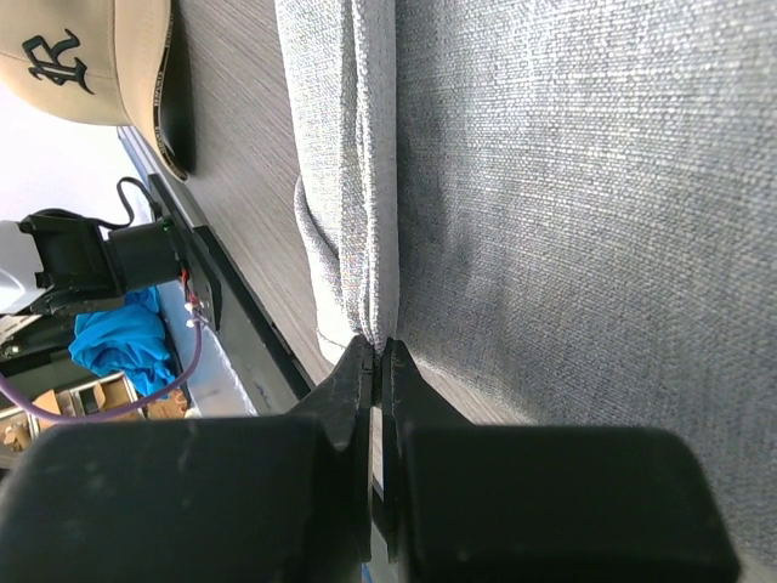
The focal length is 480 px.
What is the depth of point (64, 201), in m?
0.69
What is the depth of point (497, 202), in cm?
12.6
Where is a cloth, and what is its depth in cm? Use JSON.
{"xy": [117, 340], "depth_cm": 81.2}
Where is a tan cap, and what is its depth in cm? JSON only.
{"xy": [85, 61], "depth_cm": 34.4}
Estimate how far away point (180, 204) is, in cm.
47.7
